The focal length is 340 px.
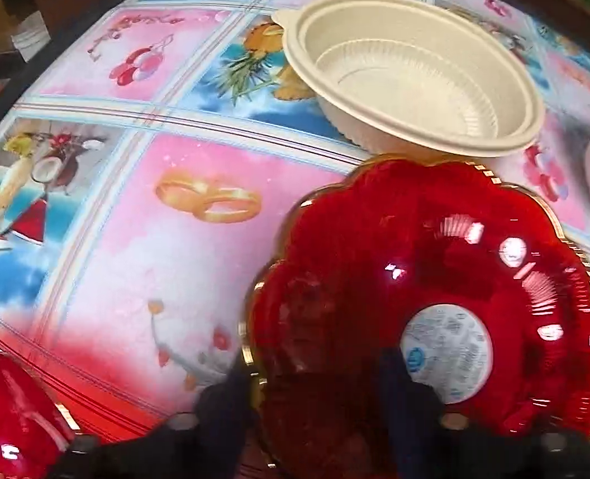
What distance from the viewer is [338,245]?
4.99 inches

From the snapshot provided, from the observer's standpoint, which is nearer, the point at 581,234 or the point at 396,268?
the point at 396,268

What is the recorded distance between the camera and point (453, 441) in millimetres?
64

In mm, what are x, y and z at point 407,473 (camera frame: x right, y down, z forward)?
(27, 58, 68)

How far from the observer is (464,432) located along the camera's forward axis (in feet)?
0.215

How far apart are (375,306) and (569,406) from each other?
0.108m

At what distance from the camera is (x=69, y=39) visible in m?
0.236

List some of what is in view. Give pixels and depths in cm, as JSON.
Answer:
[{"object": "red scalloped plate", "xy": [446, 258], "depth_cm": 14.3}, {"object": "beige ribbed bowl", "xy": [413, 73], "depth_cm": 21.3}]

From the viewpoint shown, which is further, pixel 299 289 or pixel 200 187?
pixel 200 187

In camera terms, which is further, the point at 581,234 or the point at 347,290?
the point at 581,234

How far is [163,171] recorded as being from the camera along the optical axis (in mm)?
166

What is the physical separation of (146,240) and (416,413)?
0.429 feet

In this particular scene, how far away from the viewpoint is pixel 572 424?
9.8cm

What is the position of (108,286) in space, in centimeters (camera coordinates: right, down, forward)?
(-8.5, 2.0, 13.8)

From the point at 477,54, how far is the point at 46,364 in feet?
0.979

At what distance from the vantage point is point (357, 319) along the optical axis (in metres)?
0.128

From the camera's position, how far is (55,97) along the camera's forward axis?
0.196 meters

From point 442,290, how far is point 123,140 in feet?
0.606
